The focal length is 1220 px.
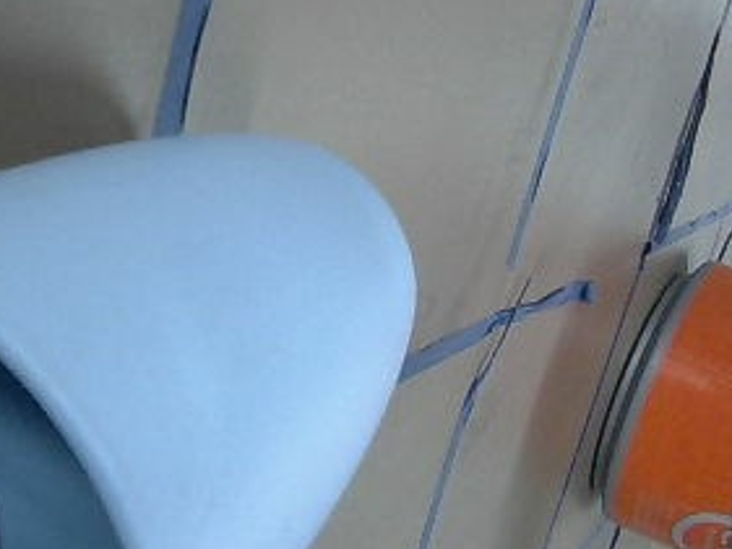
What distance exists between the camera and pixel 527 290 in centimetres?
49.6

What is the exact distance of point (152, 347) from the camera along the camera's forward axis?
137mm

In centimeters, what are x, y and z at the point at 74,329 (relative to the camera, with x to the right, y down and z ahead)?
(-3.2, 0.6, 13.0)

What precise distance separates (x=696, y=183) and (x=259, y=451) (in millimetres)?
620

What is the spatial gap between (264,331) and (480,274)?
11.18 inches

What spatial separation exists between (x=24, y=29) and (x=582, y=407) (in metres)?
0.530

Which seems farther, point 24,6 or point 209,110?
point 209,110

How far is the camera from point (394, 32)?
30.5cm

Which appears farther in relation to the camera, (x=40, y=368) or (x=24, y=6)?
(x=24, y=6)

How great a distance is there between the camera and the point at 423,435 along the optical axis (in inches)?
17.50

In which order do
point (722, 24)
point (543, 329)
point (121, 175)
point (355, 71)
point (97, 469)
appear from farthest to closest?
point (722, 24), point (543, 329), point (355, 71), point (121, 175), point (97, 469)

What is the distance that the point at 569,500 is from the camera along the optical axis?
0.745m

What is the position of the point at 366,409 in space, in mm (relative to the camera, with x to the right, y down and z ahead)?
(0, 21, 187)

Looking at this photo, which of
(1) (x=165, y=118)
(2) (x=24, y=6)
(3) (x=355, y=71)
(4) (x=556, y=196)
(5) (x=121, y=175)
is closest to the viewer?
(5) (x=121, y=175)

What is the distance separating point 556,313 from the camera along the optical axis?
1.812ft

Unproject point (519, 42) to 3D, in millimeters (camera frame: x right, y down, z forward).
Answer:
(48, -73, 386)

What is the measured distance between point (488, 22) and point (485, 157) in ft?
0.176

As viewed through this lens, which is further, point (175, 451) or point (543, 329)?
point (543, 329)

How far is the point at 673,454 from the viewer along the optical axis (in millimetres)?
728

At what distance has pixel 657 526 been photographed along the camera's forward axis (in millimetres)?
760

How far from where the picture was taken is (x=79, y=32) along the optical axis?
0.200m

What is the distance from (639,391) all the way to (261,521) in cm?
60.9

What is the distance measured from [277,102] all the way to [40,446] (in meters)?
0.101
